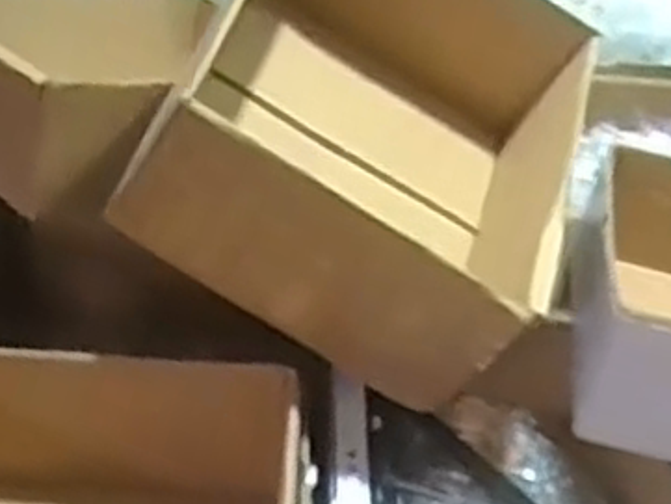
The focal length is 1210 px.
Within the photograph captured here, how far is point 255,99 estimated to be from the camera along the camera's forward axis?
2.891 ft

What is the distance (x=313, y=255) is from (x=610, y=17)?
60.6cm

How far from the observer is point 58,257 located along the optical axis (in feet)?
3.121

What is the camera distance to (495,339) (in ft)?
2.436

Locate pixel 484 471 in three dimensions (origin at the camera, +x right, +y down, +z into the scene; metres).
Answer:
(0.099, 0.147, 0.809)

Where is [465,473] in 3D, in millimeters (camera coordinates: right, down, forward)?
(86, 146, 799)

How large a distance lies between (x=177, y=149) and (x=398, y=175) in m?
0.278

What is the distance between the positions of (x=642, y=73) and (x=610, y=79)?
2.9 centimetres

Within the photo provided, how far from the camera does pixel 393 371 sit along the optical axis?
2.557ft

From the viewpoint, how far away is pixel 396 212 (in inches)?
36.05

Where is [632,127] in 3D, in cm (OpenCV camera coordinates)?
(28.4, -11.6, 121.5)

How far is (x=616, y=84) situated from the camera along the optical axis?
4.002ft

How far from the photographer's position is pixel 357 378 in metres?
0.790

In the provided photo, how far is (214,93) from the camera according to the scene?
0.837 meters

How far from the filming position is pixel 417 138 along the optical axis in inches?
37.84
